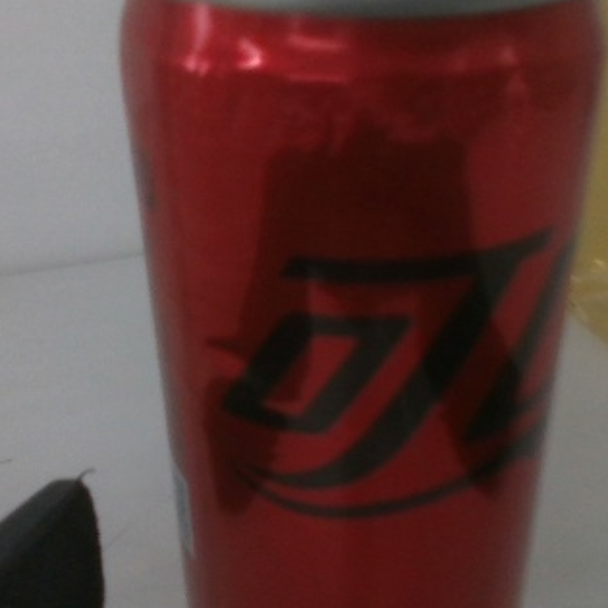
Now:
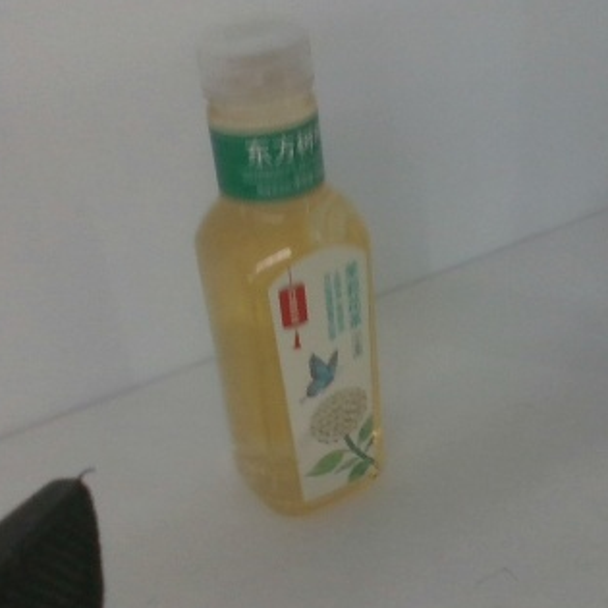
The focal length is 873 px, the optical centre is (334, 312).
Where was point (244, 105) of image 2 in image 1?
out of view
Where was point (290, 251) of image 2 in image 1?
out of view
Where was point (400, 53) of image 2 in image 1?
out of view
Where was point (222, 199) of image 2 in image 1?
out of view
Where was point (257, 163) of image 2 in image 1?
out of view
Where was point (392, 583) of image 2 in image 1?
out of view
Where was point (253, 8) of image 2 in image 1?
out of view
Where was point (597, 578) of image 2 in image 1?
out of view
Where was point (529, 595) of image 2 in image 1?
out of view
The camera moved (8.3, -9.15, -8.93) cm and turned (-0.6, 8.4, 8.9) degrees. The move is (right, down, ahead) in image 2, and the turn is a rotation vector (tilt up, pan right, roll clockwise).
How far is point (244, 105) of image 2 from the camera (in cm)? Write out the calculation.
In image 1: out of view, so can't triangulate
Estimated depth ≈ 30.1 cm
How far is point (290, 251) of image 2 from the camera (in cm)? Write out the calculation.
In image 1: out of view, so can't triangulate
Estimated depth ≈ 32.7 cm
